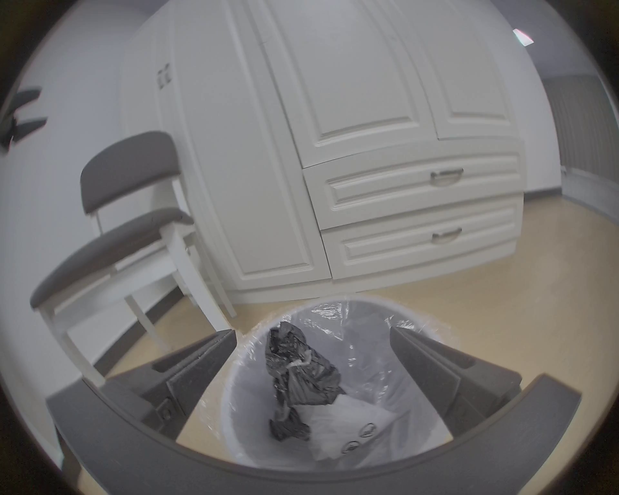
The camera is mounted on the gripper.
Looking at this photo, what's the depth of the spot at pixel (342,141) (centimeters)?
39.2 centimeters
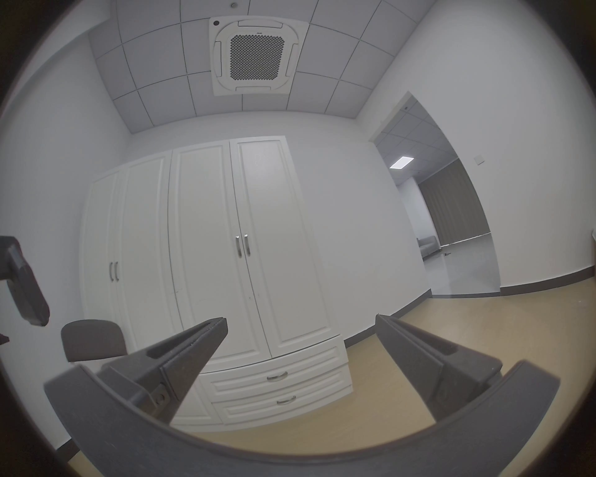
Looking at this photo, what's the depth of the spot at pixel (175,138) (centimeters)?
139.3 centimeters
